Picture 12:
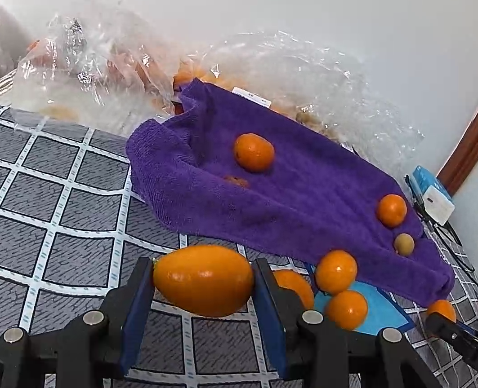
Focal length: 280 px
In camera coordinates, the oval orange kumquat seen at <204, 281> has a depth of 99 mm.
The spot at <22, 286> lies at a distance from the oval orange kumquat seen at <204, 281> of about 95 mm.
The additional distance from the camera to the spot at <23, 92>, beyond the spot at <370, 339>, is 111 mm.
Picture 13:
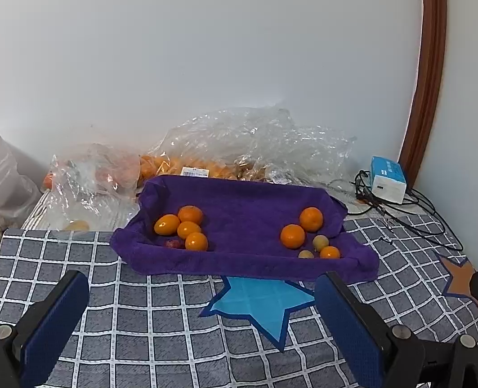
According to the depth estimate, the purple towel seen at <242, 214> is 496 mm from the camera.
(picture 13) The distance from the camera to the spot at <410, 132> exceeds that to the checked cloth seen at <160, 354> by 449 mm.
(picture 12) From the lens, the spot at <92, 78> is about 235 mm away.
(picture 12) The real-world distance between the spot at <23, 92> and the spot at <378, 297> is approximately 378 mm.
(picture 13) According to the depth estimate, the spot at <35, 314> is 64 mm from the camera.
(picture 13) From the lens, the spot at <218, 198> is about 527 mm away.
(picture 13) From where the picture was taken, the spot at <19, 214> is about 496 mm away.
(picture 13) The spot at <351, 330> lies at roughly 83 mm from the camera.
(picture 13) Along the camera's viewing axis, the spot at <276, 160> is 597 mm out.
